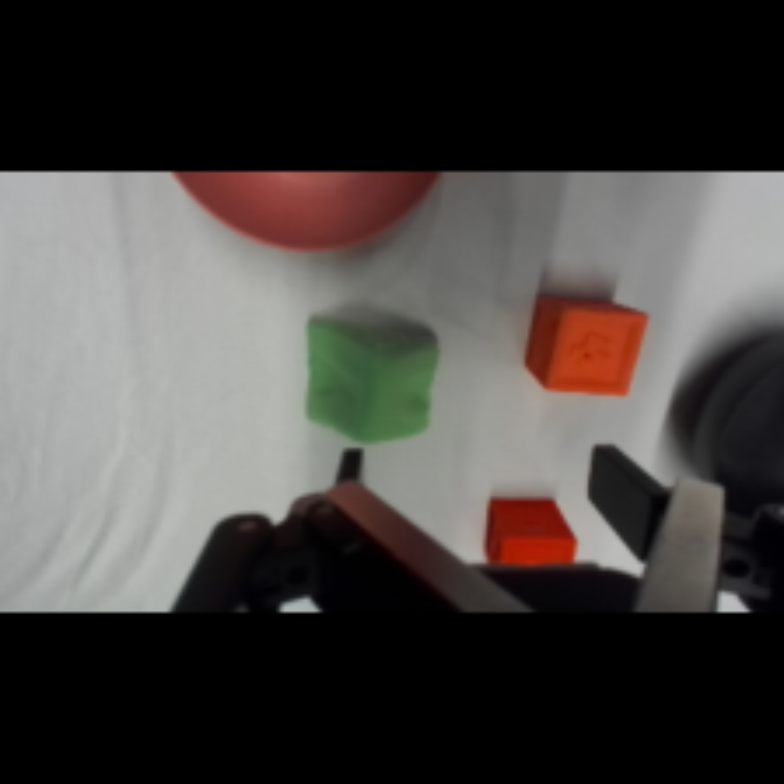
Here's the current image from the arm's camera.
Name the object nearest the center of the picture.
A green block

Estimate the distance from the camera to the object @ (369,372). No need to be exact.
Approx. 28 cm.

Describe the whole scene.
A robot gripper reaches in from the bottom over a white, slightly wrinkled cloth surface. Green, orange and red blocks lie on the cloth, with a rounded reddish object partly visible at the top. A dark, blurry round object sits at the right edge.

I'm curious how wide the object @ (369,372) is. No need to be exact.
Approx. 9 cm.

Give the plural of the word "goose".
Geese

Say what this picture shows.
The picture shows a gripper above a white cloth with a few colorful blocks and part of a reddish rounded object.

